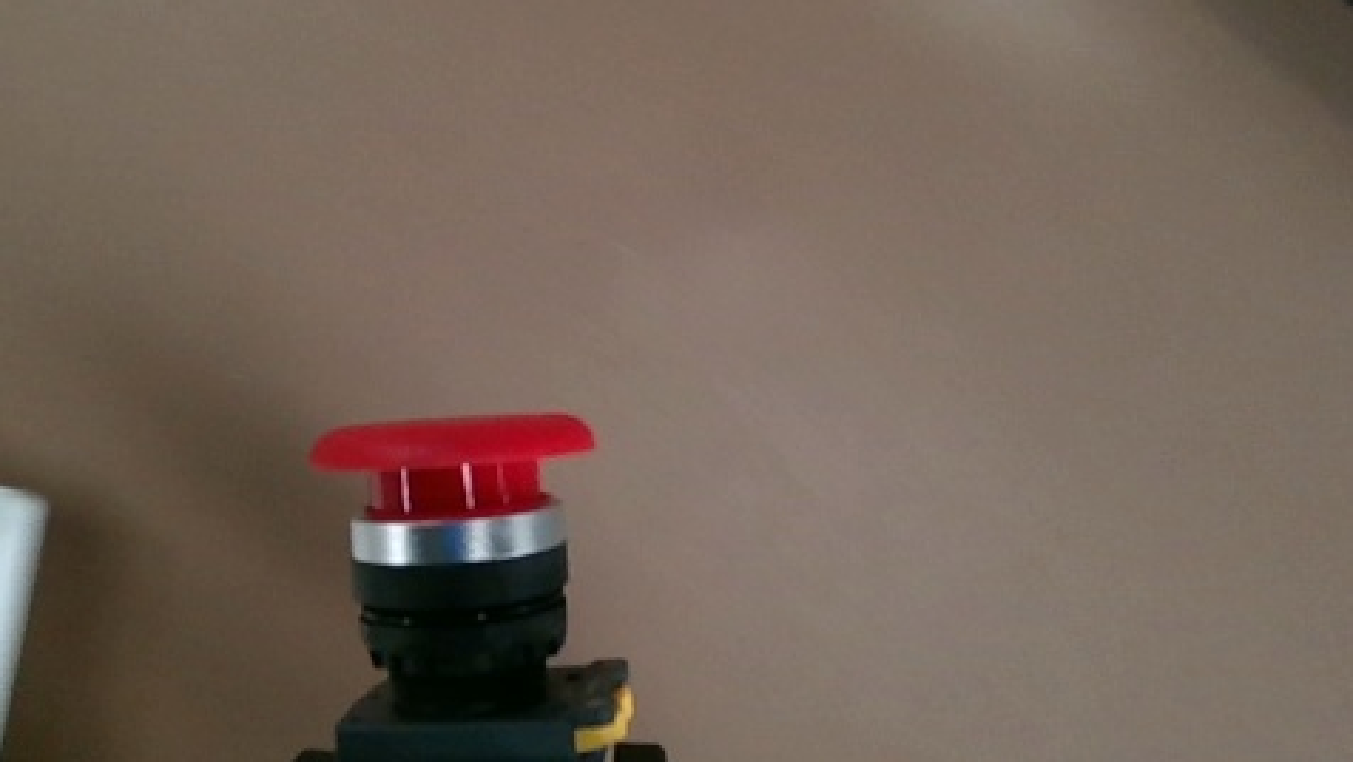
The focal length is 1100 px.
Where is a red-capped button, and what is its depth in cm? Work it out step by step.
Location: (436, 467)
Endpoints: (450, 418), (456, 514)
Size in pixels = √((456 - 450)² + (514 - 418)²) = 96 px
Actual size ≈ 1.4 cm
Depth = focal length · actual size / size in pixels = 1100 · 1.4 / 96 = 16.0 cm
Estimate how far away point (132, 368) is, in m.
0.45
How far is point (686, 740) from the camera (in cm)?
43.7
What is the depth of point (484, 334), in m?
0.45
